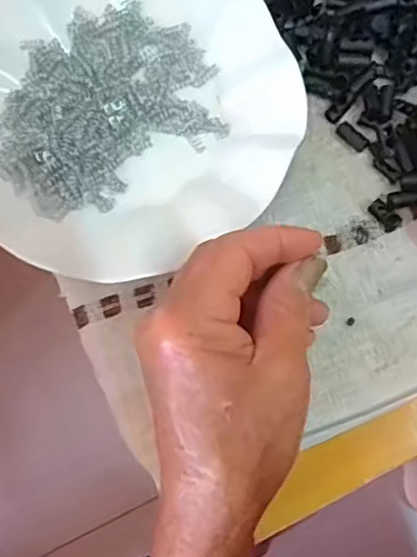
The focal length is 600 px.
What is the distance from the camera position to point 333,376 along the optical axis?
0.31m

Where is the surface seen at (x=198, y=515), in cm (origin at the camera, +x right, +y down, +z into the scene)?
(-0.4, 8.8, 22.5)

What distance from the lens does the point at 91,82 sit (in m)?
0.33

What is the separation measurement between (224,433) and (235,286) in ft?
0.19

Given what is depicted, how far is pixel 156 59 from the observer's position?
0.33 m

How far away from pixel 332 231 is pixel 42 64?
183 mm

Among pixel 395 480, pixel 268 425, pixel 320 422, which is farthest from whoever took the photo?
pixel 395 480

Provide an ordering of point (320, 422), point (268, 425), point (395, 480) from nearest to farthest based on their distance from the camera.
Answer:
point (268, 425), point (320, 422), point (395, 480)

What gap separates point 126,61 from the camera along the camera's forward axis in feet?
1.10

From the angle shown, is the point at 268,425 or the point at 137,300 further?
the point at 137,300

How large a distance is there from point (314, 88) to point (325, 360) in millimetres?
152

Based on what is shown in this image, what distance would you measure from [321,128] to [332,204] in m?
0.04

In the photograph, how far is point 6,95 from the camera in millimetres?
328

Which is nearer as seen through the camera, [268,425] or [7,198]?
[268,425]

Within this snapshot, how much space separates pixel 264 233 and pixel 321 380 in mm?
94

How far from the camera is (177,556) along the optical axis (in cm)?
23.1

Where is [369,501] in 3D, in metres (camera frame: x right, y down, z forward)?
(0.208, 0.288, 0.766)

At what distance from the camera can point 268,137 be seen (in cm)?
31.6

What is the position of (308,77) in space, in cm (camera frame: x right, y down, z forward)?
(5.6, -11.2, 33.2)

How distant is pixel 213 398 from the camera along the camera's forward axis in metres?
0.22

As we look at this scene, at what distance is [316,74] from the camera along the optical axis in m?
0.33

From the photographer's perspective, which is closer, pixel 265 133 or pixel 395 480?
pixel 265 133

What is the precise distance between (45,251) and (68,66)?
0.351 ft
